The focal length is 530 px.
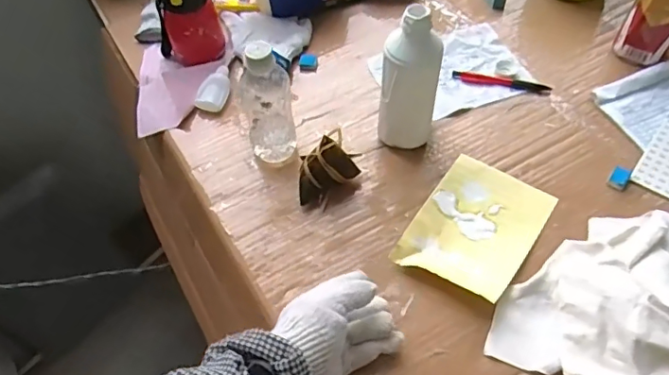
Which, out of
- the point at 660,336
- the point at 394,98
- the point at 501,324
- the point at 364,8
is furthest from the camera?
the point at 364,8

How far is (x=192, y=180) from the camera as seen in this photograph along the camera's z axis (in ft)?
2.234

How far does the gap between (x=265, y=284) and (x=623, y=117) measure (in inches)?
19.79

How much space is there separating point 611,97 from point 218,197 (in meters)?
0.527

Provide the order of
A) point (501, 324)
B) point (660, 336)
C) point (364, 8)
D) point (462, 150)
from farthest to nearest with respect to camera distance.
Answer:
point (364, 8)
point (462, 150)
point (501, 324)
point (660, 336)

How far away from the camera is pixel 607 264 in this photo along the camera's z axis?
0.544 meters

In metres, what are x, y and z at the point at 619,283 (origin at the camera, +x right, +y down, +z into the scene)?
(0.275, 0.094, 0.528)

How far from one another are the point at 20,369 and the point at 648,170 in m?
1.482

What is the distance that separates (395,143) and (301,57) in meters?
0.216

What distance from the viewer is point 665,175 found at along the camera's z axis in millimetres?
657

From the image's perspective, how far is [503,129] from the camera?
0.702 meters

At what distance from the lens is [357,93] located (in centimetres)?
75.2

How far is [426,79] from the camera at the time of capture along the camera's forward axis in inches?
24.12

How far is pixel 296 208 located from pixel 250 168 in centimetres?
8.9

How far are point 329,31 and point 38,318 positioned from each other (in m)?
1.103

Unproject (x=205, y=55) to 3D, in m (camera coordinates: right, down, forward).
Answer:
(-0.192, -0.196, 0.784)

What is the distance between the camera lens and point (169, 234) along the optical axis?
2.653 ft

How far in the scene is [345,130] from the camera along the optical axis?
712 mm

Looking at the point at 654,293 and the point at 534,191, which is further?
the point at 534,191

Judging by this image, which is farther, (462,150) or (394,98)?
(462,150)

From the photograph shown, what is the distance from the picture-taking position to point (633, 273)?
0.551 metres

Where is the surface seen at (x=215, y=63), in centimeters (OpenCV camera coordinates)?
(-18.1, -18.6, 79.8)

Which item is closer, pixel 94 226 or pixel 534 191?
pixel 534 191
